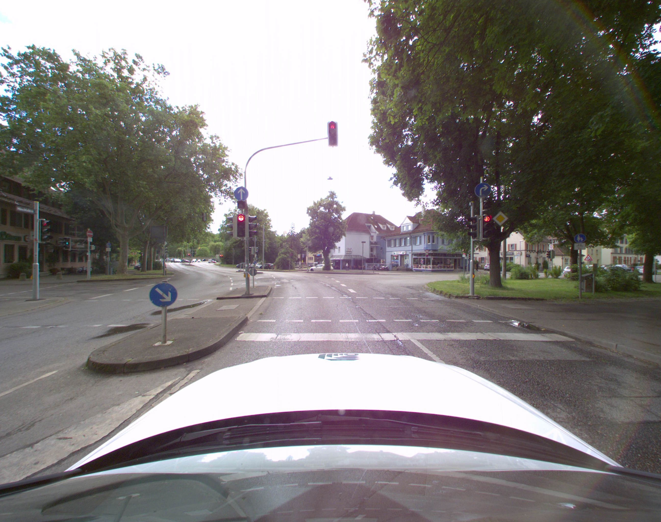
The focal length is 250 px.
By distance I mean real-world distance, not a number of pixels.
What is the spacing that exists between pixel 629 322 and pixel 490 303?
330 centimetres

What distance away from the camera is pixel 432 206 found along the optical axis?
1667 centimetres

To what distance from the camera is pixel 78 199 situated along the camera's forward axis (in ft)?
83.2

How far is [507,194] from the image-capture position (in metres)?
12.6

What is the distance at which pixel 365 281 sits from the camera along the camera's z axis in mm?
18853

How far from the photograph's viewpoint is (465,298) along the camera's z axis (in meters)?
10.1

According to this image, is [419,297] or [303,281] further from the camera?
[303,281]

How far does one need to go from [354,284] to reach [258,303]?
28.9ft

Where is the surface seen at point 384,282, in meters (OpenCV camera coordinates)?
(3.78, 1.73, 18.74)

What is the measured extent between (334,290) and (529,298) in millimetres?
8717

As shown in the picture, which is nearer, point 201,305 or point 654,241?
point 201,305

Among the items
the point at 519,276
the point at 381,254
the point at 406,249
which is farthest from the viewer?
the point at 381,254

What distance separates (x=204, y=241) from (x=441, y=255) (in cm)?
4782

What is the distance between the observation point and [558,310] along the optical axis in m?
8.11

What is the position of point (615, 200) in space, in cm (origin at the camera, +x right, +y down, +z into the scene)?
(1697, -354, 1494)

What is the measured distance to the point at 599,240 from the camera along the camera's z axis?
2269 centimetres

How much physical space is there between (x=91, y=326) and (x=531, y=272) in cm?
3245

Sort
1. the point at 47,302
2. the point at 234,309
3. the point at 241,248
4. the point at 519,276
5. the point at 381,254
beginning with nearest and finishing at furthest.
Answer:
the point at 234,309 → the point at 47,302 → the point at 519,276 → the point at 381,254 → the point at 241,248

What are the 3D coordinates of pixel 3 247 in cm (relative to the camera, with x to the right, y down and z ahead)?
(-2759, -96, 2056)

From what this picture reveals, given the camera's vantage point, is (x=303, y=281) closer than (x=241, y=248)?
Yes

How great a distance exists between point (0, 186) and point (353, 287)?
31.9 m

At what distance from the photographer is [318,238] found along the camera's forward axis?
3768cm

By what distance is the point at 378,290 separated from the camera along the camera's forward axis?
13.4m
